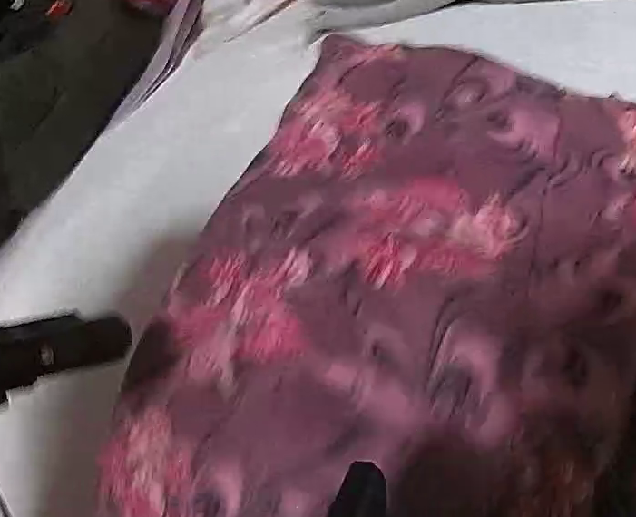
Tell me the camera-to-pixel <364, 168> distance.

216 millimetres

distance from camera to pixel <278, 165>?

247 millimetres

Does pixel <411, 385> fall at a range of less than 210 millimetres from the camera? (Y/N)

Y

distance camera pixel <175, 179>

461 millimetres

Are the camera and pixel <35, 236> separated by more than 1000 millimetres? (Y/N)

N

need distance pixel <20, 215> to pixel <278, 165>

542 millimetres

